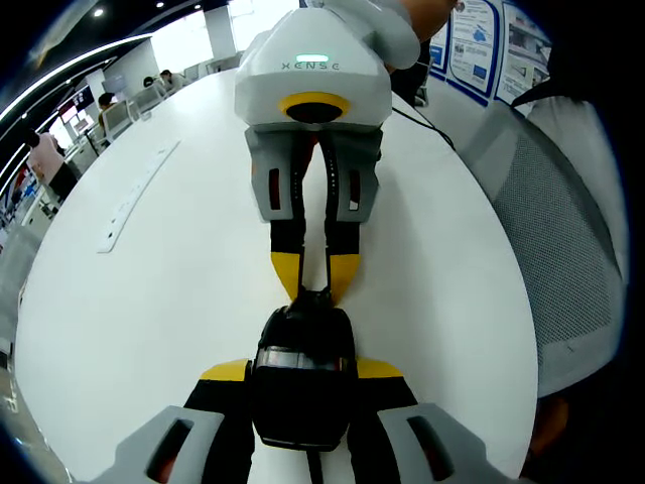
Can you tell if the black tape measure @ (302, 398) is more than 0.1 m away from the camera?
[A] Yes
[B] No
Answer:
B
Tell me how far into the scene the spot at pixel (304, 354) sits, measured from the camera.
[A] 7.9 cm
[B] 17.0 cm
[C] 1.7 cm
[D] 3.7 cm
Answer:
A
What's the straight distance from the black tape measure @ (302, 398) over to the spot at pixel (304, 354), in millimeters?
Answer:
19 mm
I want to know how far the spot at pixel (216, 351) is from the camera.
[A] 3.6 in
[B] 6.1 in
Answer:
B
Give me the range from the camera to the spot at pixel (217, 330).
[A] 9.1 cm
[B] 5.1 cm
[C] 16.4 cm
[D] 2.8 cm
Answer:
C
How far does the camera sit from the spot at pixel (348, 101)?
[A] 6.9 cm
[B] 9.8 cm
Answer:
A
